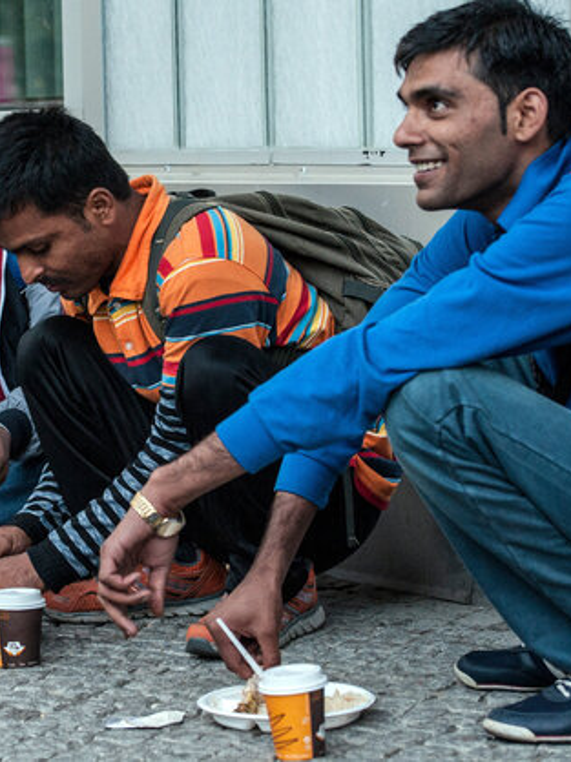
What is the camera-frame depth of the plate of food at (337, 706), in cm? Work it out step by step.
Edge pixels: (196, 706), (377, 700)
Real size across the view ~ 33.7 cm
Apparent size = sqrt((377 - 196)**2 + (706 - 700)**2) = 181 px
Focal length ~ 1790 px
Distance from the camera = focal length * real size / apparent size = 1790 * 33.7 / 181 = 333.3 cm
